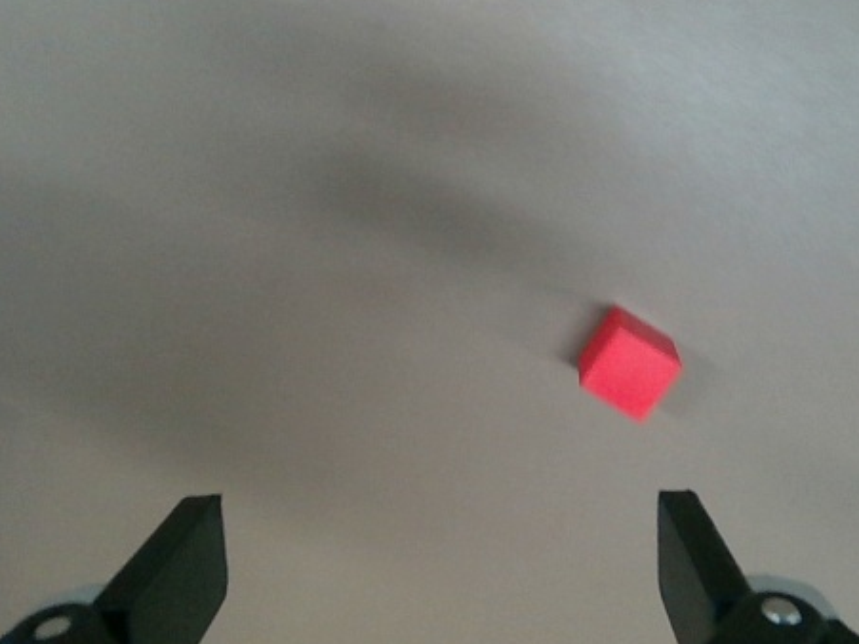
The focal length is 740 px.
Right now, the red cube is 19.8 cm from the gripper tips.
